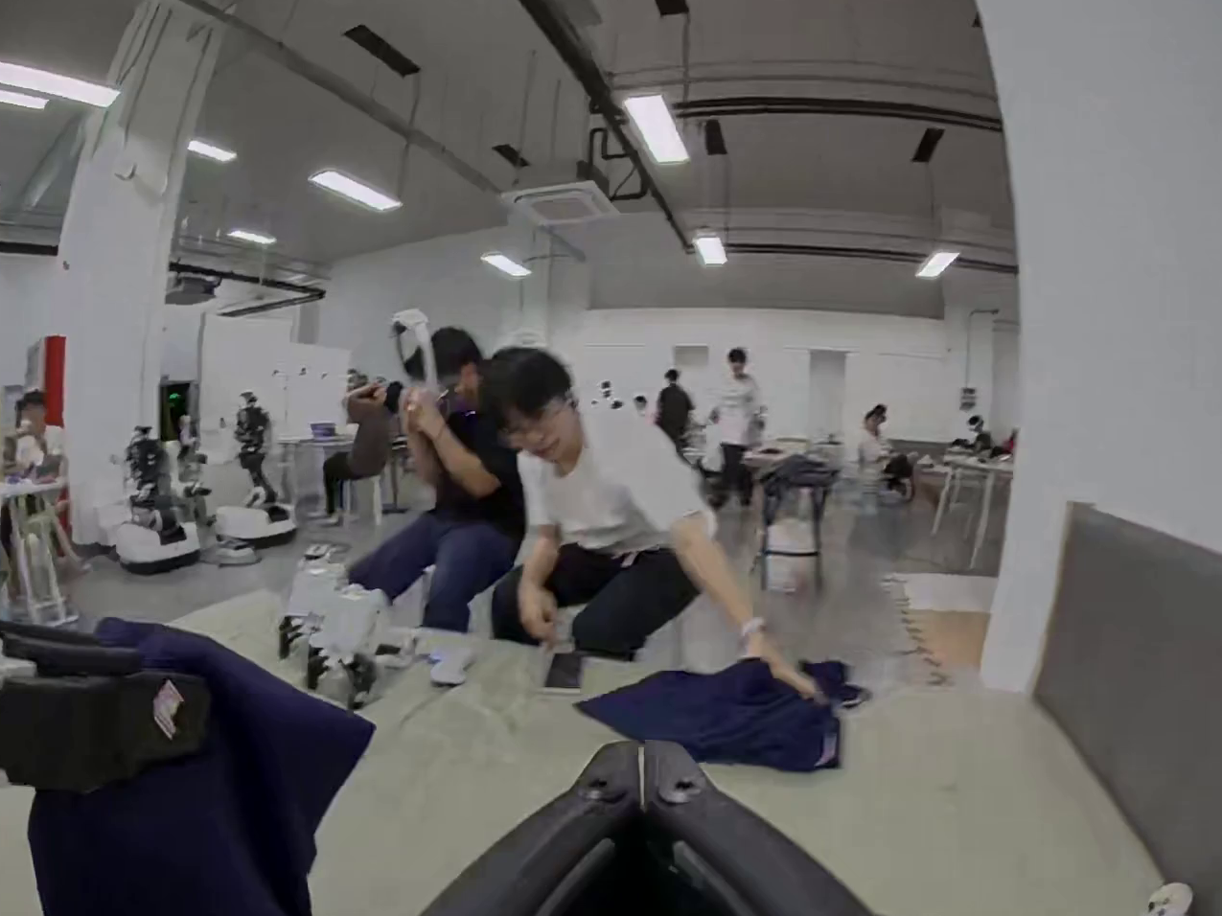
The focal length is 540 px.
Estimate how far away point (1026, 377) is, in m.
1.15
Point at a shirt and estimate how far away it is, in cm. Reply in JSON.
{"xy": [629, 487], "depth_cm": 120.1}
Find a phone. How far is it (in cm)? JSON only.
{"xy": [564, 665], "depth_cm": 103.1}
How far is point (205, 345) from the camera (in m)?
3.74
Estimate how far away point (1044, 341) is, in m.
1.04
